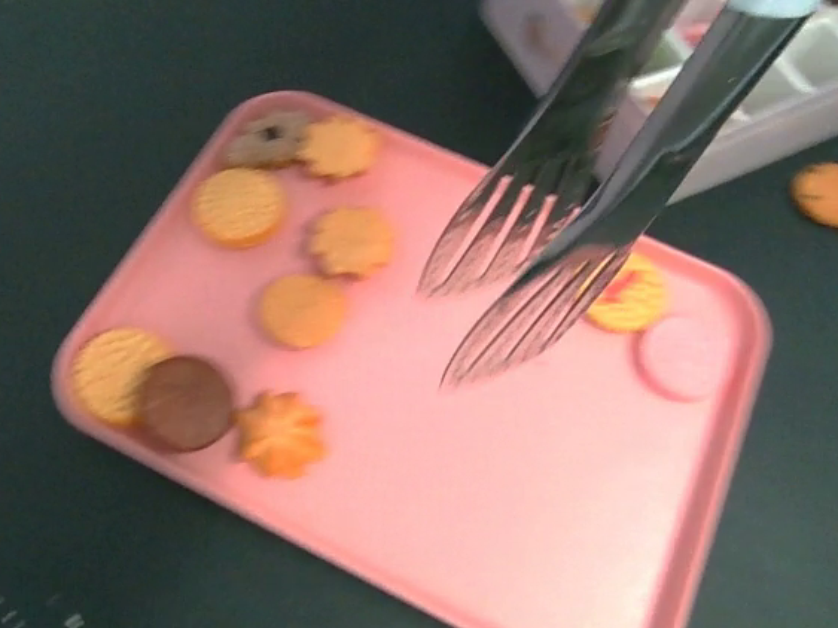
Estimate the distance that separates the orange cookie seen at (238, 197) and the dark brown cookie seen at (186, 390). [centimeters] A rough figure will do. around 11 cm
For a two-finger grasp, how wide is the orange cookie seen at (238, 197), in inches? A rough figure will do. around 2 in
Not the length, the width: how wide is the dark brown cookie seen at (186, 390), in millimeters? around 41 mm
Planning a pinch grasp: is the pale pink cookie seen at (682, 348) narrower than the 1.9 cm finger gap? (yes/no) no
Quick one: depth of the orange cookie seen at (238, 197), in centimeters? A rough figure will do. around 34 cm
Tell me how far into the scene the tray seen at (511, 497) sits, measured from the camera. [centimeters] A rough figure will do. around 30 cm
